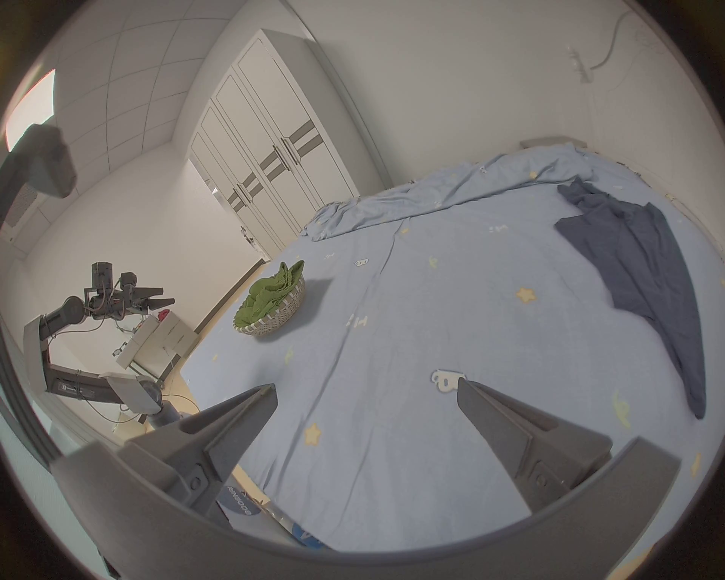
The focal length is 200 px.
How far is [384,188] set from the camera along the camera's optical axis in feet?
5.518

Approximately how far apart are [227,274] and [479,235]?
369.4 cm

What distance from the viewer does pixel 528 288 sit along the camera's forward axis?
27.8 cm

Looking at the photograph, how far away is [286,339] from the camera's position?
0.496 meters

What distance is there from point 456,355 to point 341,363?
0.679ft

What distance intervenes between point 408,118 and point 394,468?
1.905 metres

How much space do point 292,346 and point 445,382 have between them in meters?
0.363

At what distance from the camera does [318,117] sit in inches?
39.71

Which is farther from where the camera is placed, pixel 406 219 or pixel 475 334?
pixel 406 219

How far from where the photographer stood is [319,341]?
434 millimetres

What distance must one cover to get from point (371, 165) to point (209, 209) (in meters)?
2.830

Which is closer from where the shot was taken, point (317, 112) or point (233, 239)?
point (317, 112)

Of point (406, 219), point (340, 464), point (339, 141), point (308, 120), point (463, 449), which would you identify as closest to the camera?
point (463, 449)

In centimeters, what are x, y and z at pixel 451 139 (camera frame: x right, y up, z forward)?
(70.8, 118.1, 120.7)

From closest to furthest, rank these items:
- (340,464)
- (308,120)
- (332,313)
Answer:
1. (340,464)
2. (332,313)
3. (308,120)

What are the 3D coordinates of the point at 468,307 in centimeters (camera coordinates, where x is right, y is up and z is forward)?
(19.0, -3.0, 31.8)

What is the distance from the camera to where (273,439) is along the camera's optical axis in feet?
0.929

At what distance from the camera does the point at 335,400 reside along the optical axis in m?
0.303

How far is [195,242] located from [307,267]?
3023 millimetres

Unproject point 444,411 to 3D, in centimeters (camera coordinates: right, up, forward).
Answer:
(10.8, -15.8, 21.8)

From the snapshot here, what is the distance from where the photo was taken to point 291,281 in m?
0.534

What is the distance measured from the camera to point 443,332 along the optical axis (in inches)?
12.17

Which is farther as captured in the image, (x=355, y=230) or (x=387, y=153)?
(x=387, y=153)
